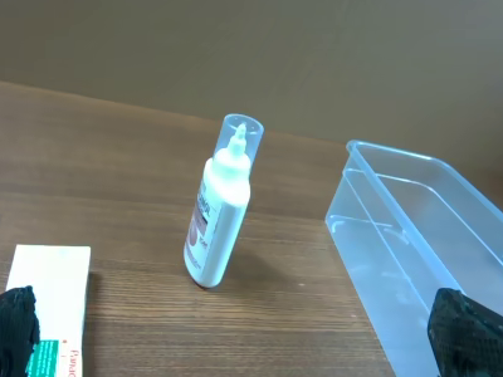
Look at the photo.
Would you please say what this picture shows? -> The picture shows a brown wooden surface with a white bottle that has a pointed tip, a clear cylindrical item just behind it, a clear bin on the right, and a white rectangular item with green and red markings at the lower left, with dark gripper tips at the edges.
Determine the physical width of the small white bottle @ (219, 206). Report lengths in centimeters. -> 3.8 cm
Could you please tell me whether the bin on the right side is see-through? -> Yes, the bin on the right is made of a clear, see-through material.
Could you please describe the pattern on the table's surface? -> The table has a brown wood-grain pattern with streaks running across it.
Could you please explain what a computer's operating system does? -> An operating system manages the computer's hardware and lets other programs run on it.
